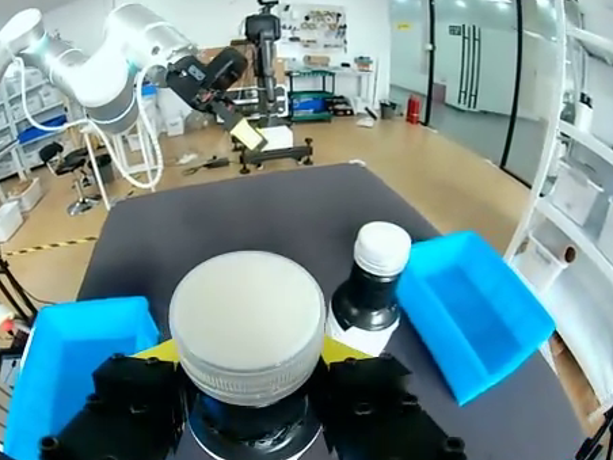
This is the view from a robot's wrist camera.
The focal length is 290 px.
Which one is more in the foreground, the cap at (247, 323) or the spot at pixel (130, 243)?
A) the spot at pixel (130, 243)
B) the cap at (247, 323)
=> B
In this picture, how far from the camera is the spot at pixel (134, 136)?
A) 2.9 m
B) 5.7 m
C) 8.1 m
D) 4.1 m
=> A
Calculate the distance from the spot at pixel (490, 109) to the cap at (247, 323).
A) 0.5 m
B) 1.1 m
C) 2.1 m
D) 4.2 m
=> D
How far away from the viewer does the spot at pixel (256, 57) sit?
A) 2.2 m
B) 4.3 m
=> A
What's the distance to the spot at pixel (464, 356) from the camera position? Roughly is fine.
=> 0.3 m
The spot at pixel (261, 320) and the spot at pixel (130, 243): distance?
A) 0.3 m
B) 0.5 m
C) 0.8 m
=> B
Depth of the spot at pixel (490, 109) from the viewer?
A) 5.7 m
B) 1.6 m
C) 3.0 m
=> C
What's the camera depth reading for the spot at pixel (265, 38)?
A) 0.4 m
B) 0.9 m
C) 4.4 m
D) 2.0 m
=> D
